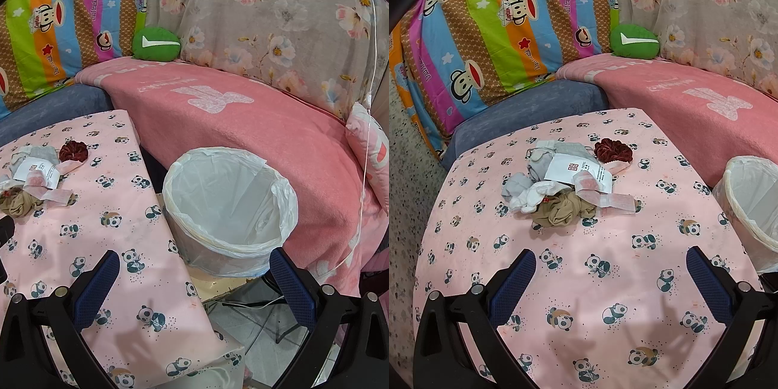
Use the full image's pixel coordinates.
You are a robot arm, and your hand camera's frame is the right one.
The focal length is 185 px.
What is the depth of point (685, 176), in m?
0.328
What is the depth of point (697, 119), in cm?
45.6
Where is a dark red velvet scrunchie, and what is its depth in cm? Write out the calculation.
Pixel: (613, 150)
Edges: (593, 150), (631, 149)
Size in the image = √((631 - 593)² + (150 - 149)²) = 38 px
Real size ≈ 7.5 cm
Distance from the camera = focal length · real size / size in the image = 185 · 7.5 / 38 = 36.5 cm
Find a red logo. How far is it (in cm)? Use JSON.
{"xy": [573, 167], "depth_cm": 29.8}
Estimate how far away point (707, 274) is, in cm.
8.1
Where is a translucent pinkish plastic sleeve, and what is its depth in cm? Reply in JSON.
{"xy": [607, 197], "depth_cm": 28.2}
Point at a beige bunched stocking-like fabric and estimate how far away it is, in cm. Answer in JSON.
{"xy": [562, 213], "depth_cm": 24.7}
